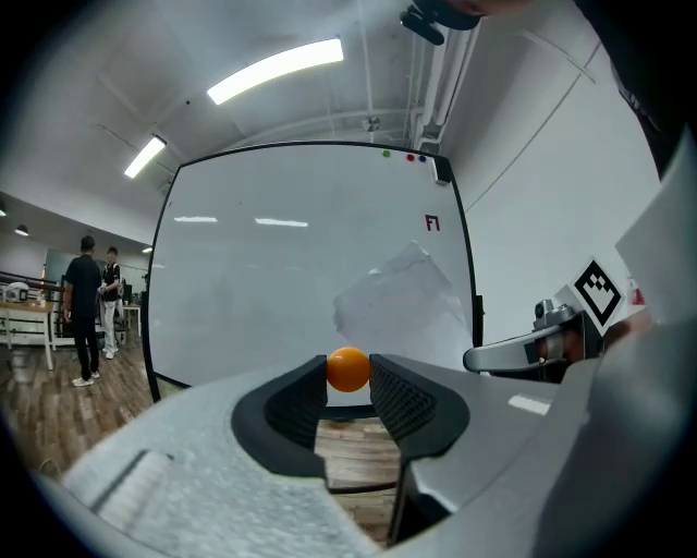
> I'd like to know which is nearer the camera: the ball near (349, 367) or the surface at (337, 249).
the ball near (349, 367)
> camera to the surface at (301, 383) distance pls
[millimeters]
70 millimeters
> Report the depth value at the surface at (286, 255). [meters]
0.451 meters
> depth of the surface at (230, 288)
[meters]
0.426 meters
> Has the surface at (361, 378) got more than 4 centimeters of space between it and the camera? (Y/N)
Y
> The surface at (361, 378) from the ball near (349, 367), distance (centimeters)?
1.1 centimeters
